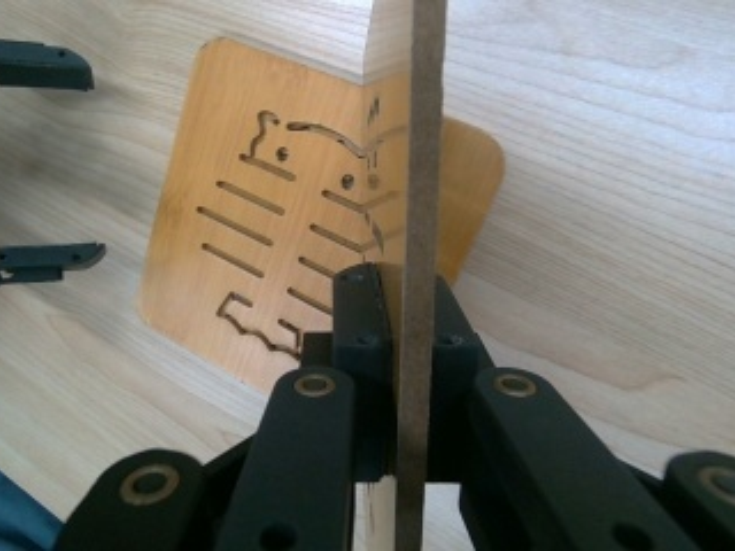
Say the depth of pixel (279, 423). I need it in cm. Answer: 6.3 centimetres
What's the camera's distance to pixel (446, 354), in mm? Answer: 76 millimetres
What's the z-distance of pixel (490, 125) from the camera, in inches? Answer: 7.3 inches
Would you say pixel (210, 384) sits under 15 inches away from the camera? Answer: Yes
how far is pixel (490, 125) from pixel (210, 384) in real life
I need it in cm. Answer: 17.8 centimetres
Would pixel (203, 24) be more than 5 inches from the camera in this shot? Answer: Yes
